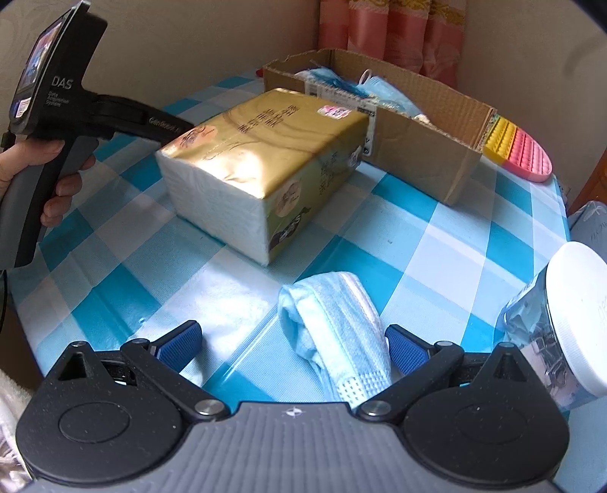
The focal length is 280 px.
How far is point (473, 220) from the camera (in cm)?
21.4
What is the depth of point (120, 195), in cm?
22.7
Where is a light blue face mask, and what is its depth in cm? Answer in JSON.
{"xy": [329, 321], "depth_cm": 11.7}
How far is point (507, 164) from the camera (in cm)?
27.1
